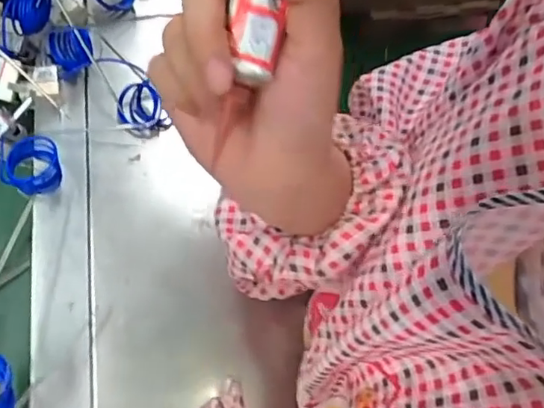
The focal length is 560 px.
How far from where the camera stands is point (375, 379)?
29.8 centimetres

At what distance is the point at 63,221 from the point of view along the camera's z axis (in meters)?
0.465

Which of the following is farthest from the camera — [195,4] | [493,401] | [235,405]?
[235,405]

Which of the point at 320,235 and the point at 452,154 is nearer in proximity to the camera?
the point at 452,154

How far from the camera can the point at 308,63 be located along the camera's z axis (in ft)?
0.735

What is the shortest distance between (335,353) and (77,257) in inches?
10.24

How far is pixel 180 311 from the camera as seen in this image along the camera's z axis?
18.96 inches

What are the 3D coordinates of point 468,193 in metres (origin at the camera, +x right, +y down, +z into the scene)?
(0.083, -0.005, 0.261)

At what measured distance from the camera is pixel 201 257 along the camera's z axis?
49.7 cm

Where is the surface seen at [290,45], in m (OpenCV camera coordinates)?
(0.007, -0.063, 0.224)

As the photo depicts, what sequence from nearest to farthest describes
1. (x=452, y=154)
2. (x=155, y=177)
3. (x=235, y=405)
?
1. (x=452, y=154)
2. (x=235, y=405)
3. (x=155, y=177)

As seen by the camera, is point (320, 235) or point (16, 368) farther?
point (16, 368)

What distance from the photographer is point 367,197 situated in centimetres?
31.1

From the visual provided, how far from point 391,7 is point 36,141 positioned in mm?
1021

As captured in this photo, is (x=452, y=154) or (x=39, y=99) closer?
(x=452, y=154)

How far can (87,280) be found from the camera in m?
0.451

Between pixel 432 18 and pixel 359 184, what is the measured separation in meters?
1.141

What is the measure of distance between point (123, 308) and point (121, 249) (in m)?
0.049

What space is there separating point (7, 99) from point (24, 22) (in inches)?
2.76

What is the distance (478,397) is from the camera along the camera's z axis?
24.3cm

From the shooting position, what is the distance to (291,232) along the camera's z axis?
324mm

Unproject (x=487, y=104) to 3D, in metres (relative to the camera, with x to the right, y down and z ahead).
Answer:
(0.093, -0.045, 0.263)

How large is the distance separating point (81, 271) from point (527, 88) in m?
0.350
